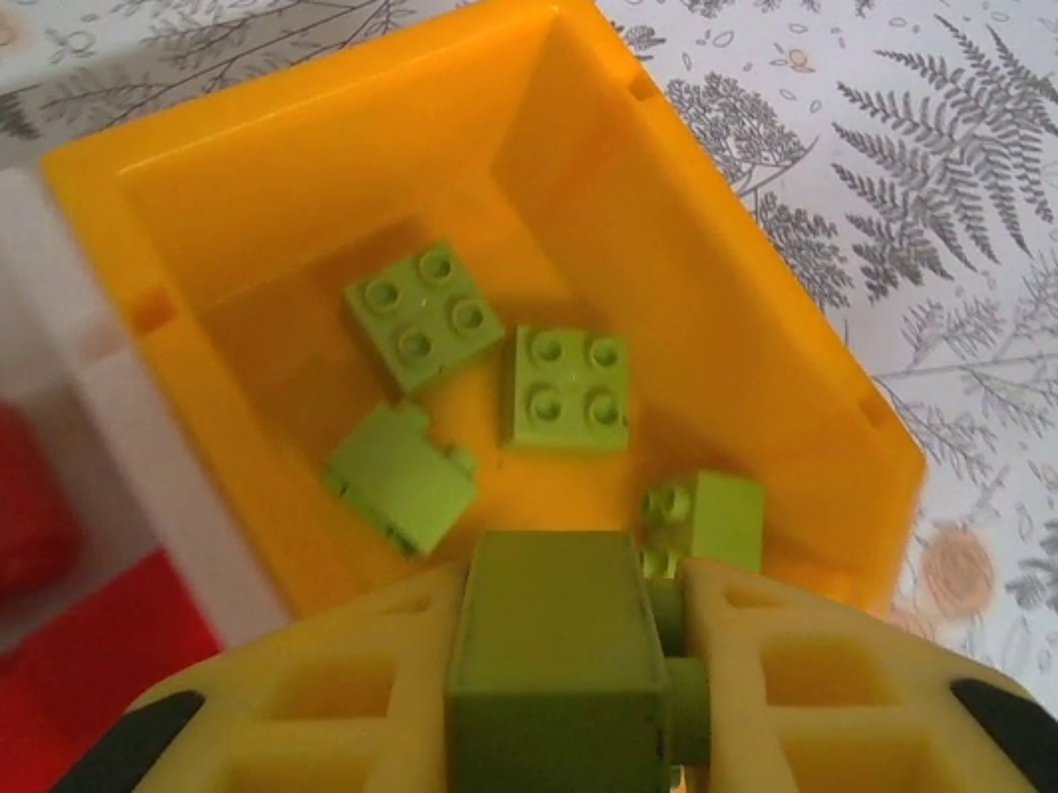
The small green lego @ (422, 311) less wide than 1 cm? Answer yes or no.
No

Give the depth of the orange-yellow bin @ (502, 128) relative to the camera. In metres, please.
About 0.214 m

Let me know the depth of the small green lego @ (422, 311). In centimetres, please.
About 20.2 cm

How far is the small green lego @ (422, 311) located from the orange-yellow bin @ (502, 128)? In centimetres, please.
About 5.6 cm

